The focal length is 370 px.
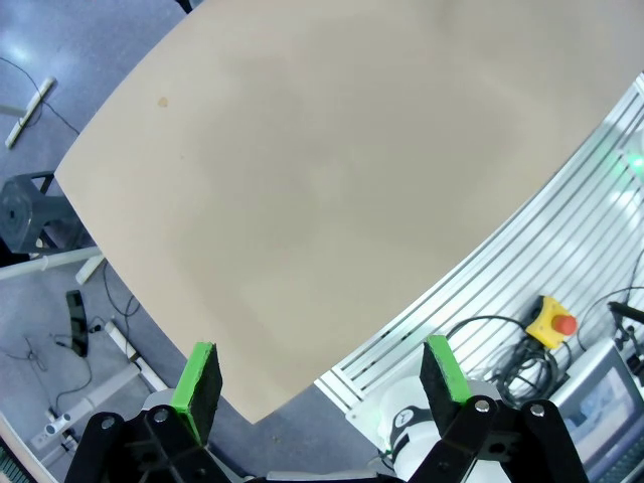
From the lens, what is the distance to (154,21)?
4.474ft

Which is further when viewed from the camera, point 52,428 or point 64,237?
point 64,237

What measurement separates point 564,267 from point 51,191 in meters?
2.07

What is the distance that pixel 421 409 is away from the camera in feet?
1.84

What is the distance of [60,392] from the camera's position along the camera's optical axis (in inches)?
64.59

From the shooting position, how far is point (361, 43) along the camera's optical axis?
48.8 centimetres

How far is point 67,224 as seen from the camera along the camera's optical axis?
58.86 inches

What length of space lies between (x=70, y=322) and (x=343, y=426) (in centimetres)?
143.0

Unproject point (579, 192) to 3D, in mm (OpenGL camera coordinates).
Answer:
(523, 112, -606)

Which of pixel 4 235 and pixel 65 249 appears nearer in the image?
pixel 4 235

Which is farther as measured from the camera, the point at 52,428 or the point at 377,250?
the point at 52,428

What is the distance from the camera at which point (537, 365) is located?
0.65 metres

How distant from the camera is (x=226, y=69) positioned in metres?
0.51

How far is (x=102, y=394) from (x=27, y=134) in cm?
146.9

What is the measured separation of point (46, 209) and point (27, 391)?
1.44 meters

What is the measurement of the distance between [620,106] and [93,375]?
235.5 cm

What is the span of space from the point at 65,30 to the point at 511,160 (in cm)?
222.3

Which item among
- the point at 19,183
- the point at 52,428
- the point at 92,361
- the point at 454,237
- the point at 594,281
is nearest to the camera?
the point at 454,237

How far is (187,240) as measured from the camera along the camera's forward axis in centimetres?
54.4

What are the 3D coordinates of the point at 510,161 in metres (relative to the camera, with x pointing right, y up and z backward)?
(0.284, 0.130, -0.487)

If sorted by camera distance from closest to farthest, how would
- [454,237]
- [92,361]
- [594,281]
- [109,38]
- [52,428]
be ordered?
[454,237] < [594,281] < [52,428] < [109,38] < [92,361]

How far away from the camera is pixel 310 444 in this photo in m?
1.53

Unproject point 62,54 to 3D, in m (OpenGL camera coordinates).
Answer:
(-1.405, 1.051, -1.423)
